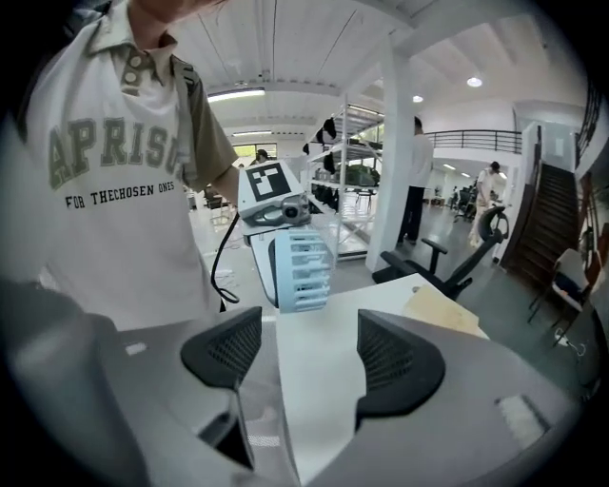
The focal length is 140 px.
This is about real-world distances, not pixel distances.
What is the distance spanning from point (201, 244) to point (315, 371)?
259.7 cm

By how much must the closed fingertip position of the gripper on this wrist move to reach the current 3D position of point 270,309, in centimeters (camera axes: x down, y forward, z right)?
(56.4, 104.3, -32.3)

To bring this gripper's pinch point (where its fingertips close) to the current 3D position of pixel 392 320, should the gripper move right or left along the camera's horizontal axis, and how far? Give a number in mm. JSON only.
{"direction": "right", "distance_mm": 52}

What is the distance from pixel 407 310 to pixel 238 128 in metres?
5.862

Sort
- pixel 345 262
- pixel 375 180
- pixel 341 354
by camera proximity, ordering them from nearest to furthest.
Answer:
pixel 341 354 → pixel 375 180 → pixel 345 262

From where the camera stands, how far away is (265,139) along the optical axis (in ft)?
14.631

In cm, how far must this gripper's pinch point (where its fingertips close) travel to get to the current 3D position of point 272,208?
13.2

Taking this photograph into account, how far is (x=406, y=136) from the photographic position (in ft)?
3.477

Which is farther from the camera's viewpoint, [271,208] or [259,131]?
[259,131]

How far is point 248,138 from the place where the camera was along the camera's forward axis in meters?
4.330

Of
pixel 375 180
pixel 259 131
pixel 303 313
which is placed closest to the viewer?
pixel 303 313

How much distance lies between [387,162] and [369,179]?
26.5cm

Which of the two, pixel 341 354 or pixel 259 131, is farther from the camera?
pixel 259 131

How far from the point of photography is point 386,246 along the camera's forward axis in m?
1.572

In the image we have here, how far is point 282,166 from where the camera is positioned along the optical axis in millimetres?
192

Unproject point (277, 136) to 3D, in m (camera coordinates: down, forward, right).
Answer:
(-3.720, 4.489, -1.136)

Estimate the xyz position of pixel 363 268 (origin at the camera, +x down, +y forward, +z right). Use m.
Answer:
(0.383, 1.741, 0.707)

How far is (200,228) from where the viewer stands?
2.754m

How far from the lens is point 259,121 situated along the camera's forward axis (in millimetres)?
3407

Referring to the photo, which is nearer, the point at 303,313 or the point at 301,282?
the point at 301,282

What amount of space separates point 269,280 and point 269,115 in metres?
4.830

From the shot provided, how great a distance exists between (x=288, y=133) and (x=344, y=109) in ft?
14.492

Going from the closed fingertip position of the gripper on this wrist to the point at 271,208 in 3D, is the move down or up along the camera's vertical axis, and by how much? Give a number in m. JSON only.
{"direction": "up", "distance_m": 0.094}

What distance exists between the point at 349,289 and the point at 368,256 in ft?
1.884

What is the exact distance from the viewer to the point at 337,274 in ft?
5.373

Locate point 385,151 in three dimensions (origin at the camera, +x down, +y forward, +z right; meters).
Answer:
(-0.904, 1.244, 0.800)

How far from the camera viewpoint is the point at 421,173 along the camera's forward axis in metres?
1.320
